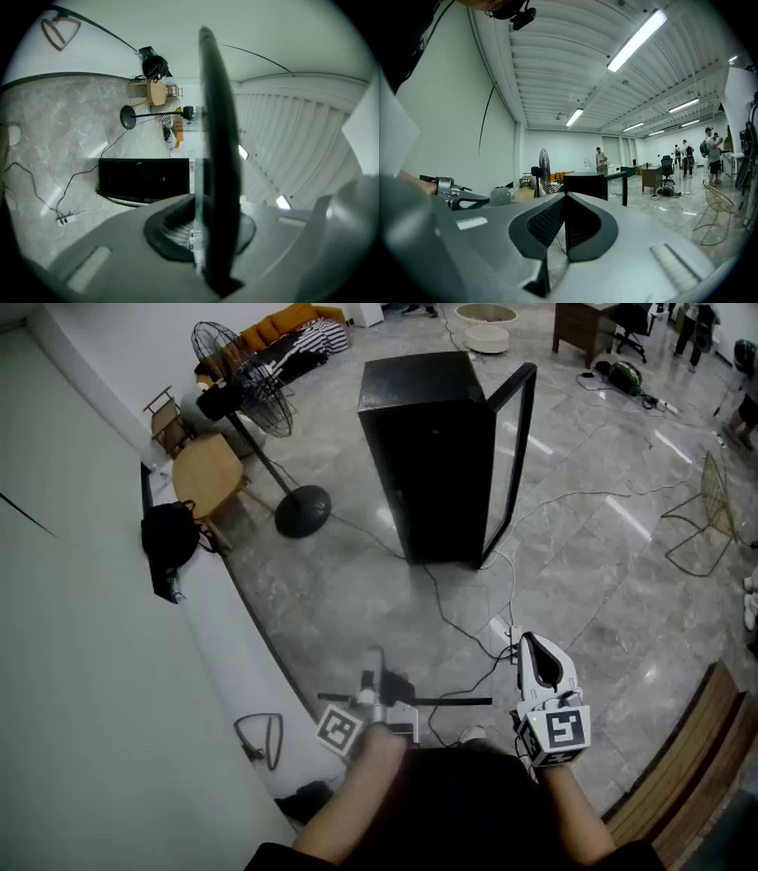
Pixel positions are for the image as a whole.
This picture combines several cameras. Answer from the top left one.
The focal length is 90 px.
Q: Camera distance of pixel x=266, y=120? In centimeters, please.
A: approximately 191.0 cm
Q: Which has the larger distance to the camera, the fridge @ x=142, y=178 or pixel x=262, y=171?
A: pixel x=262, y=171
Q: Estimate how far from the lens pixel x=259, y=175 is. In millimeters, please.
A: approximately 1977 mm
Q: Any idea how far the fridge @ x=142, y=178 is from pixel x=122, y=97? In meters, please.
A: approximately 1.450 m
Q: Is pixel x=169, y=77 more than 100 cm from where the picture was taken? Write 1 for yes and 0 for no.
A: 1
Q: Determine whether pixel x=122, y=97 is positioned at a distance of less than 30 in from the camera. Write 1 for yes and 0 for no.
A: 0
